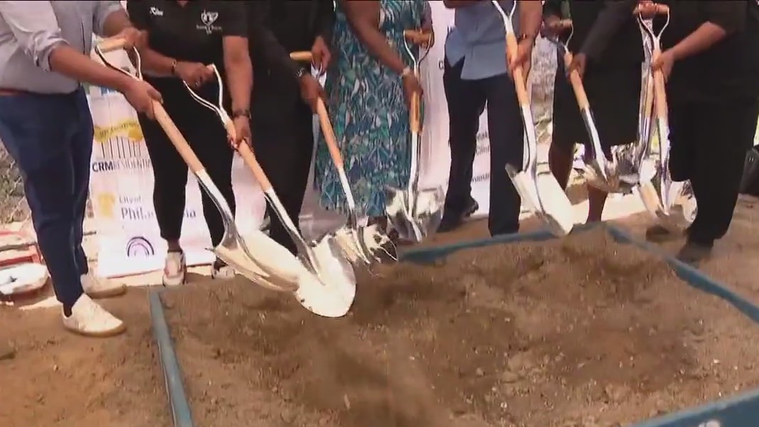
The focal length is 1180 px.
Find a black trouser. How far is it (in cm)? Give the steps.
Pixel: (283, 146)
Edge pixels: (277, 74), (292, 252)
Size in pixels = √((292 - 277)² + (252 - 74)²) = 179 px
Real size ≈ 69.0 cm
Distance from the camera = focal length · real size / size in pixels = 1180 · 69.0 / 179 = 454.9 cm
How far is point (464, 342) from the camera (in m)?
4.73
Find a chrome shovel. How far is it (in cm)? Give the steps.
Pixel: (233, 245)
Edge pixels: (106, 41), (283, 291)
Size in pixels = √((283 - 106)² + (291 - 41)²) = 306 px
Real size ≈ 114.1 cm
Distance from the camera = focal length · real size / size in pixels = 1180 · 114.1 / 306 = 440.0 cm
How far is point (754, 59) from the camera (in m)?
5.03
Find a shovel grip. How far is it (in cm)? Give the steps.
Pixel: (518, 71)
Edge pixels: (509, 32), (524, 106)
Size in pixels = √((524 - 509)² + (106 - 32)²) = 76 px
Real size ≈ 27.8 cm
Distance from the camera = focal length · real size / size in pixels = 1180 · 27.8 / 76 = 431.6 cm
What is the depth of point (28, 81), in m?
4.43
